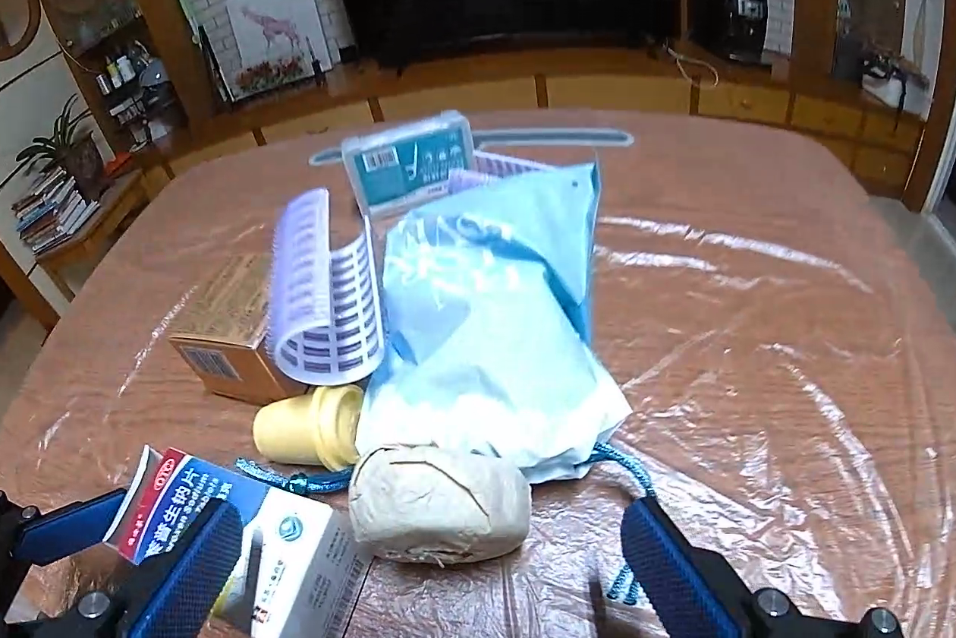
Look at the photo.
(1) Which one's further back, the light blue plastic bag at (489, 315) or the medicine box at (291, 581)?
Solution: light blue plastic bag
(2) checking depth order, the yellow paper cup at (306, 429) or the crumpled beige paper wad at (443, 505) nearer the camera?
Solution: crumpled beige paper wad
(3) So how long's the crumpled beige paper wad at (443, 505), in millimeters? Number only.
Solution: 50
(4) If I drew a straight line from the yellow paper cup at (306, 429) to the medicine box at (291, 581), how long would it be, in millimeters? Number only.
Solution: 63
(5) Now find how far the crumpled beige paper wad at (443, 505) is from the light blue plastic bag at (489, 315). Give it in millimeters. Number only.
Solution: 61
